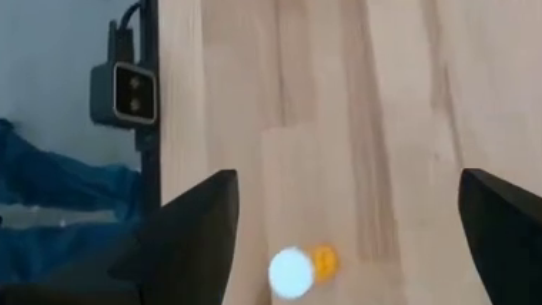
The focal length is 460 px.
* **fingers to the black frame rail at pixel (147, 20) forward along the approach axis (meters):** 0.31
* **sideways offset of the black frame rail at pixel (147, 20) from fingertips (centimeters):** left by 15
